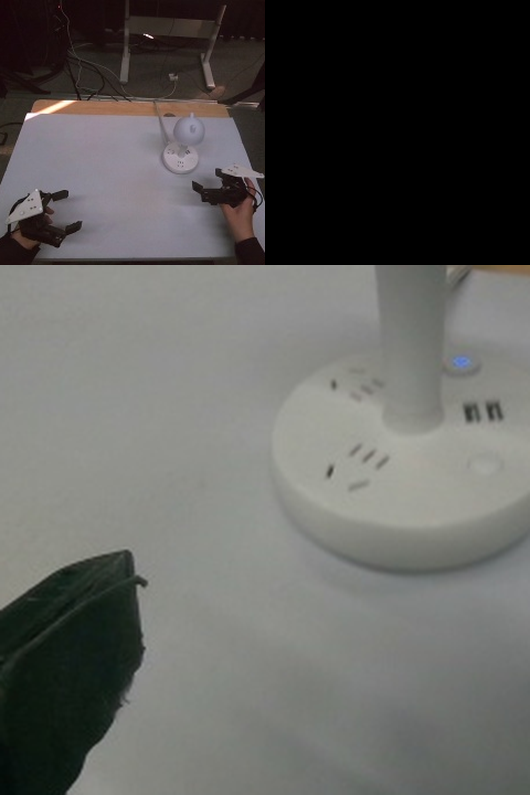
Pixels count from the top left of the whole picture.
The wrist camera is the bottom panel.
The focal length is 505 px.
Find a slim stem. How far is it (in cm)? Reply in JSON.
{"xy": [415, 344], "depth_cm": 16.7}
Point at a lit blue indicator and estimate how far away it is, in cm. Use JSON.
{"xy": [466, 363], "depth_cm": 21.7}
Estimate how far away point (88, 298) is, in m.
0.386
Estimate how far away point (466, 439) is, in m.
0.187
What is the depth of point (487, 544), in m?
0.170
